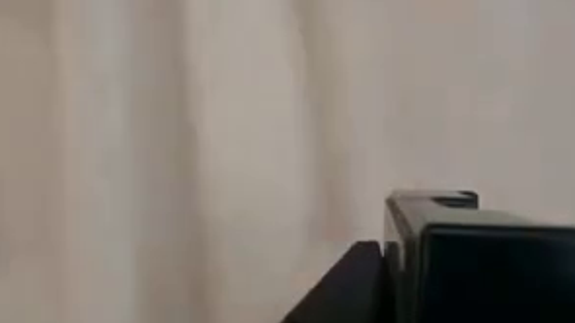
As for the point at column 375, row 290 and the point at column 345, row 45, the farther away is the point at column 345, row 45.
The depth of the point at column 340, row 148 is 22.2 centimeters.
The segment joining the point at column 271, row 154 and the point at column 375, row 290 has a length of 14.1 centimeters.
